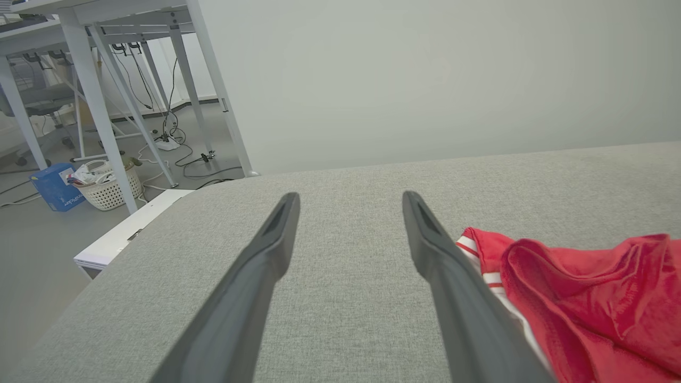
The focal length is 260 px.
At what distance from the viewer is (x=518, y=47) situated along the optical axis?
523 mm

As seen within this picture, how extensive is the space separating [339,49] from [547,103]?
0.486 metres

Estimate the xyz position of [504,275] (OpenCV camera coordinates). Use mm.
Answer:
(122, 69, 189)

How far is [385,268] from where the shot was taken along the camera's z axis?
0.823 ft

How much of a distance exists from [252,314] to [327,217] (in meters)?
0.266

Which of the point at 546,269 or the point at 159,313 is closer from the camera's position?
the point at 546,269

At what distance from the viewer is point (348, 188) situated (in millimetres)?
389

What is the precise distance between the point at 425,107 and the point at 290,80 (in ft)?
1.070

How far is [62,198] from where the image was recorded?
1.249 metres

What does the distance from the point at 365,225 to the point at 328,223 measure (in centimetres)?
4.7

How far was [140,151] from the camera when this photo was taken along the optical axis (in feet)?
6.095

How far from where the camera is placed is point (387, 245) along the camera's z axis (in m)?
0.275

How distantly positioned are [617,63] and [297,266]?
0.759 meters

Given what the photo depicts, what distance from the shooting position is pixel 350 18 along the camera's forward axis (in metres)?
0.530

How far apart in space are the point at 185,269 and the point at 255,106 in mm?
468

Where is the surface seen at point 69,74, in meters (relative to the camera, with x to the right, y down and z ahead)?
(-2.162, -0.863, 1.949)

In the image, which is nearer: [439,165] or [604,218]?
[604,218]

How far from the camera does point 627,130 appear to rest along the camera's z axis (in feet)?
1.914

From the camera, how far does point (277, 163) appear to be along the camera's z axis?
2.424ft

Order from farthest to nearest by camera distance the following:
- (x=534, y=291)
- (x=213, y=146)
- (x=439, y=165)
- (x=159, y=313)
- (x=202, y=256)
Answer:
(x=213, y=146), (x=439, y=165), (x=202, y=256), (x=159, y=313), (x=534, y=291)

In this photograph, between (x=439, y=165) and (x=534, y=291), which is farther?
(x=439, y=165)

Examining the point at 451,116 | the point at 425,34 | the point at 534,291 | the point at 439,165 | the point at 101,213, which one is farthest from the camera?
the point at 101,213

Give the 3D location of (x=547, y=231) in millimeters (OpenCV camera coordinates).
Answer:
(213, 50, 261)
